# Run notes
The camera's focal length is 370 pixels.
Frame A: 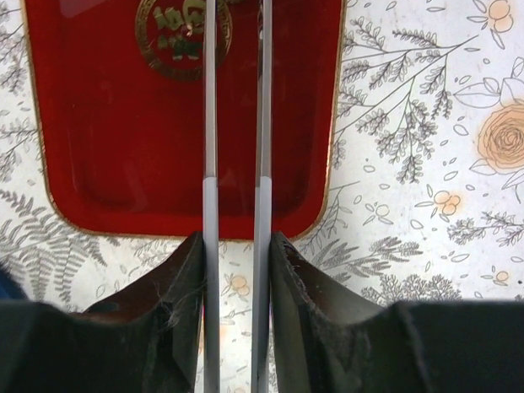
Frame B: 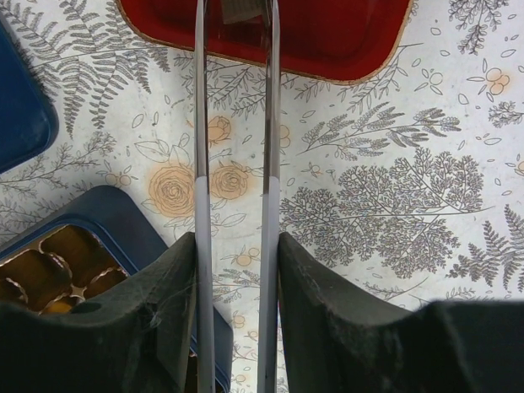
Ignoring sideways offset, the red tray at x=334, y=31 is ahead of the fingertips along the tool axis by 5.6in.
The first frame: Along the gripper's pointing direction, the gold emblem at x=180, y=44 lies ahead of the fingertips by 4.6in.
